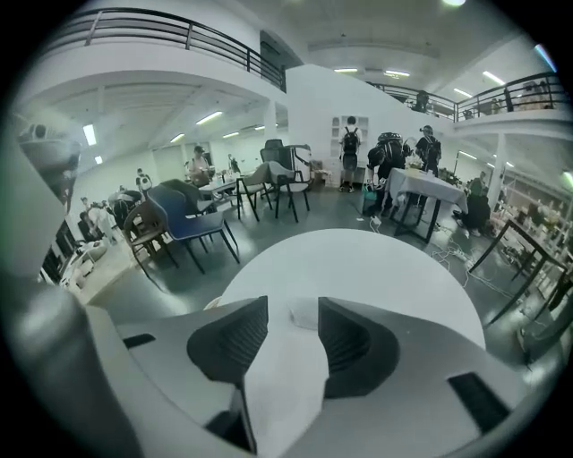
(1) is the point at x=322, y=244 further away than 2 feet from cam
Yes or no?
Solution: No.
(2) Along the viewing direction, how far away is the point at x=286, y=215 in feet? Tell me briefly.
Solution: Looks like 6.9 feet.
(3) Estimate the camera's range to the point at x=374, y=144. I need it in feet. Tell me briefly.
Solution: It's 9.5 feet away.
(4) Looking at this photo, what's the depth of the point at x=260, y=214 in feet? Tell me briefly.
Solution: The depth is 7.2 feet.
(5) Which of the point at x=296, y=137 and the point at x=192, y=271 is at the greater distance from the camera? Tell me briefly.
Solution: The point at x=296, y=137, by depth.
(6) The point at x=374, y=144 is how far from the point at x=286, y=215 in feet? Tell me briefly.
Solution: It comes to 10.4 feet.
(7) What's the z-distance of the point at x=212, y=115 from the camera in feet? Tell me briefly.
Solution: Estimated at 9.5 feet.
